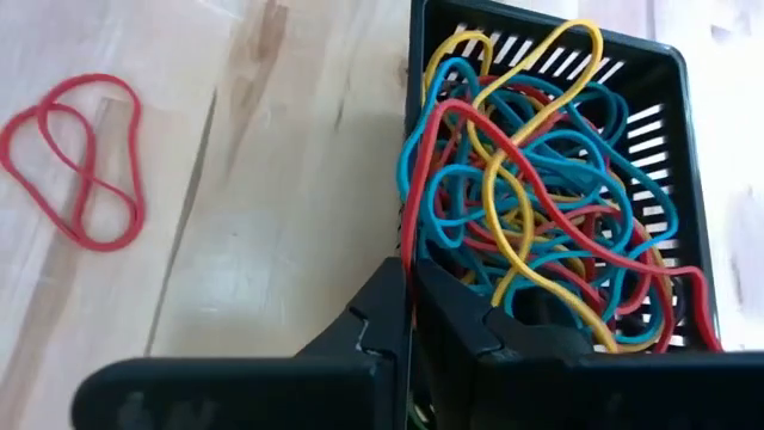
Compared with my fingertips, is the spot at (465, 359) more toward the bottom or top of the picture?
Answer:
bottom
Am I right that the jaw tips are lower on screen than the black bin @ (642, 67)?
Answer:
yes
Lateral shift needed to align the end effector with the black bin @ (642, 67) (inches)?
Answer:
right by 3.6 in
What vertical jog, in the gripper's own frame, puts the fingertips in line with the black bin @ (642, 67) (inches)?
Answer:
up by 2.2 in
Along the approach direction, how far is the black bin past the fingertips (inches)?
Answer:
about 2.6 in
